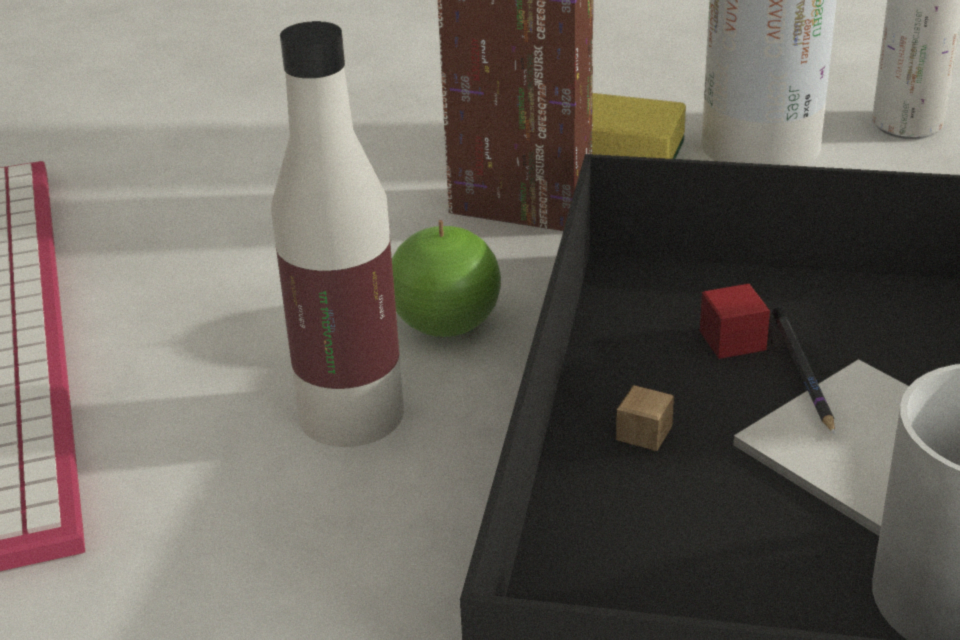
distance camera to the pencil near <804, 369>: 81.8 centimeters.
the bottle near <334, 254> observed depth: 72.8 centimeters.
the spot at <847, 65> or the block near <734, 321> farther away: The spot at <847, 65>.
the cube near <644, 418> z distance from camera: 77.0 centimeters.
